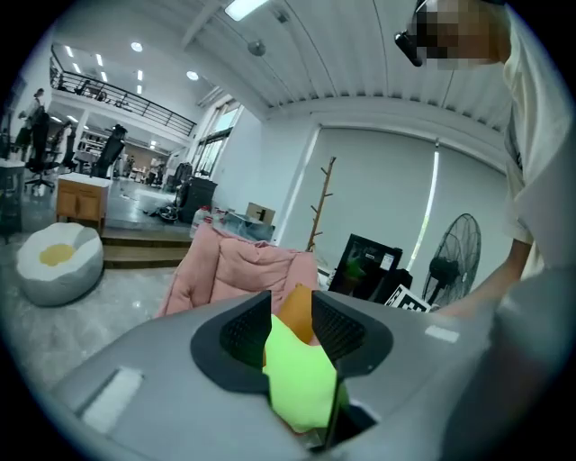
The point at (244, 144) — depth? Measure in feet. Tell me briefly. Approximately 8.3 ft.
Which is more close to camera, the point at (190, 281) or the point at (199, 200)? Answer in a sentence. I'd say the point at (190, 281).
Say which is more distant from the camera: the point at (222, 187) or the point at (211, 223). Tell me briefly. Looks like the point at (222, 187).
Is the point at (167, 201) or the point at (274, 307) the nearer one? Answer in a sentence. The closer one is the point at (274, 307).
